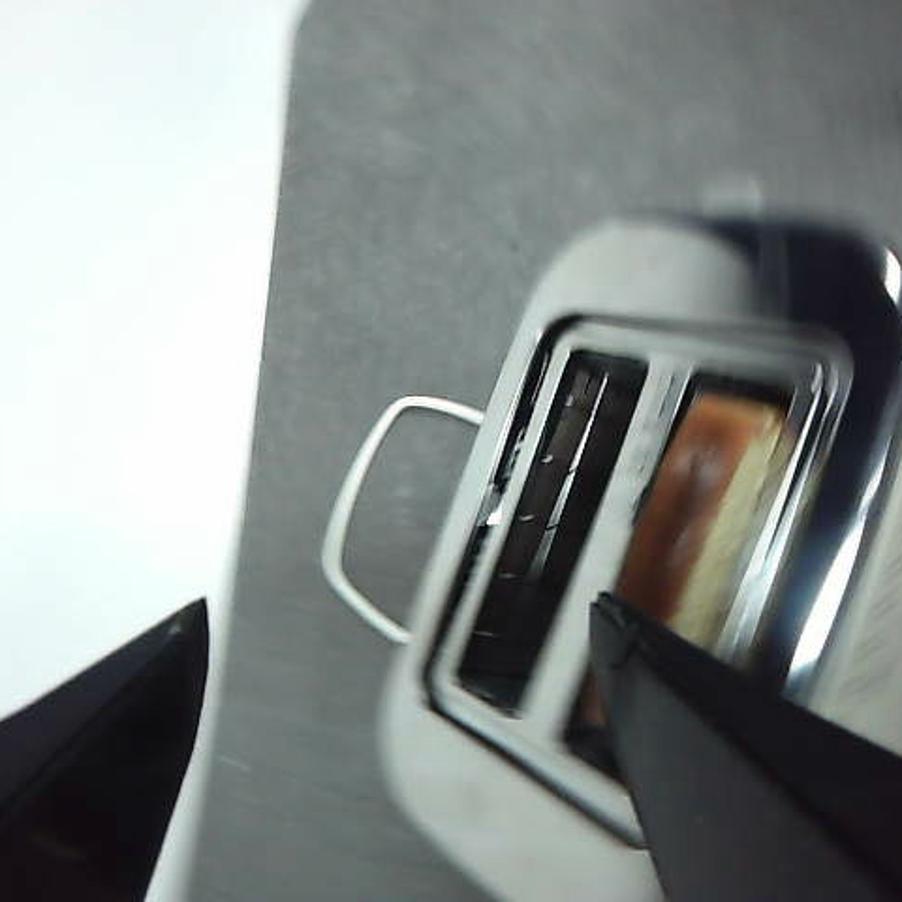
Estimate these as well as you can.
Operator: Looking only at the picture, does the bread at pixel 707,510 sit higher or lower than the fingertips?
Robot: higher
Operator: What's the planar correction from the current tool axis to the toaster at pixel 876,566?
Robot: 141 millimeters right, then 51 millimeters down
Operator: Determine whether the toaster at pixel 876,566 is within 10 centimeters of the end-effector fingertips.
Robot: no
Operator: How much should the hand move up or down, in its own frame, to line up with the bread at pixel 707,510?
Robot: 43 millimeters down
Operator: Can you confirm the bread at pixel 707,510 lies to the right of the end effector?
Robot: yes
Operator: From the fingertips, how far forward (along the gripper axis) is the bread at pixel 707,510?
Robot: about 147 millimeters
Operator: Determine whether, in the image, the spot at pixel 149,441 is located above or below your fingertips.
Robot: above
